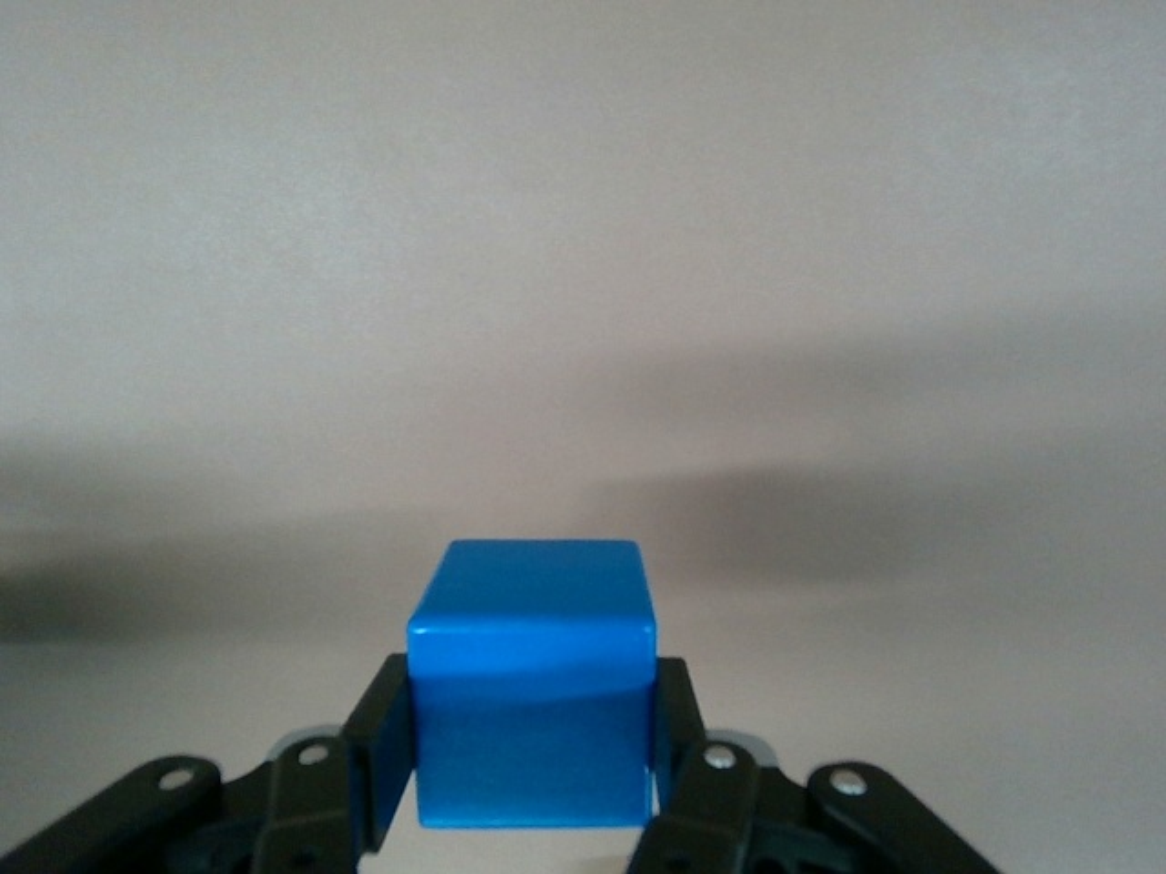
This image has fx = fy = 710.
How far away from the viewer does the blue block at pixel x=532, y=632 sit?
14.3 cm
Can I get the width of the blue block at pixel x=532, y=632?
5.0 cm
